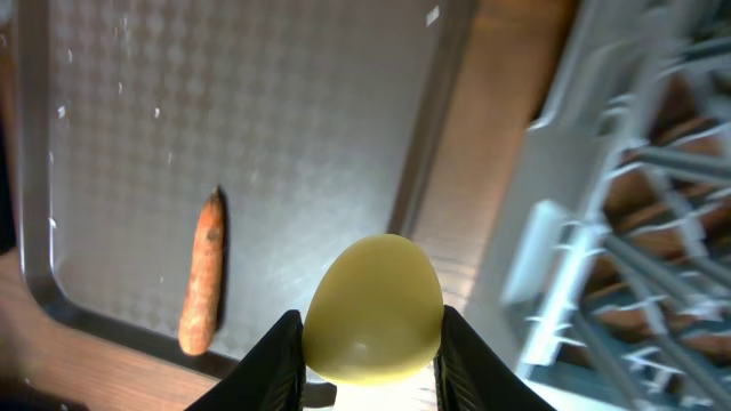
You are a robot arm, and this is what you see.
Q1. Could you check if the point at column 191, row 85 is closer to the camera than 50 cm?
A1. yes

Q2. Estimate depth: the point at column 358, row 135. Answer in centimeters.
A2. 24.4 cm

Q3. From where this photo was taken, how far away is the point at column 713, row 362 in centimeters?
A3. 23.9 cm

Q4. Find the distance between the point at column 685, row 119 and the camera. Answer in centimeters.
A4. 20.9 cm

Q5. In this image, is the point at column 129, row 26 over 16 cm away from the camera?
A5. yes

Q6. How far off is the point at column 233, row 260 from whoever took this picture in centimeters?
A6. 28.1 cm

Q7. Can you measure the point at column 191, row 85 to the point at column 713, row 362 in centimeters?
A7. 39.2 cm

